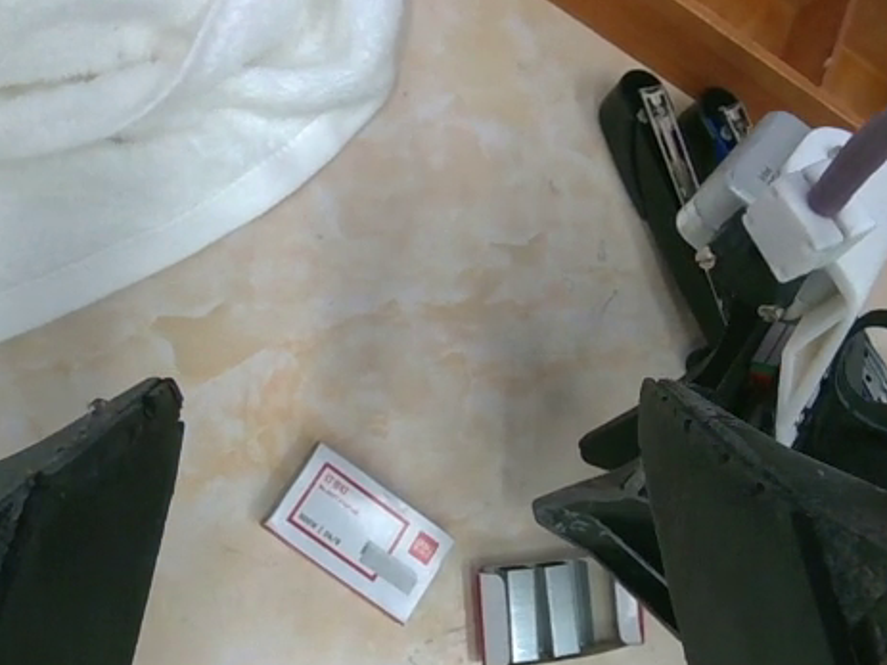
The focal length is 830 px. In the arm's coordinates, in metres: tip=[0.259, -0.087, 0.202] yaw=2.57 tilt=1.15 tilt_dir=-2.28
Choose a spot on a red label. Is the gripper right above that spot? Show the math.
Red label: pixel (359, 535)
Going straight down, the gripper lands at: (262, 464)
Gap right in the picture: about 0.037 m
Gap up in the picture: about -0.028 m
Picture right, in the arm's axes = (cos(yaw), sin(yaw)) = (cos(2.57), sin(2.57)) = (-0.841, 0.541)
Picture up, in the arm's axes = (-sin(yaw), cos(yaw)) = (-0.541, -0.841)
Move = gap right * picture right + gap up * picture up = 0.037 * (-0.841, 0.541) + (-0.028) * (-0.541, -0.841) = (-0.016, 0.044) m
Goal = tip + move = (0.259, -0.087) + (-0.016, 0.044) = (0.243, -0.043) m
Distance to move = sqrt((-0.016)^2 + 0.044^2) = 0.047 m
Lined up (within 0.02 m)? 0.047 >= 0.02, so no
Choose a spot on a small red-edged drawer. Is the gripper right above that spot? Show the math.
Small red-edged drawer: pixel (554, 612)
Going straight down, the gripper lands at: (262, 464)
Gap right in the picture: about 0.123 m
Gap up in the picture: about -0.059 m
Picture right, in the arm's axes = (cos(yaw), sin(yaw)) = (cos(2.57), sin(2.57)) = (-0.841, 0.541)
Picture up, in the arm's axes = (-sin(yaw), cos(yaw)) = (-0.541, -0.841)
Move = gap right * picture right + gap up * picture up = 0.123 * (-0.841, 0.541) + (-0.059) * (-0.541, -0.841) = (-0.072, 0.116) m
Goal = tip + move = (0.259, -0.087) + (-0.072, 0.116) = (0.187, 0.029) m
Distance to move = sqrt((-0.072)^2 + 0.116^2) = 0.137 m
Lined up (within 0.02 m)? 0.137 >= 0.02, so no
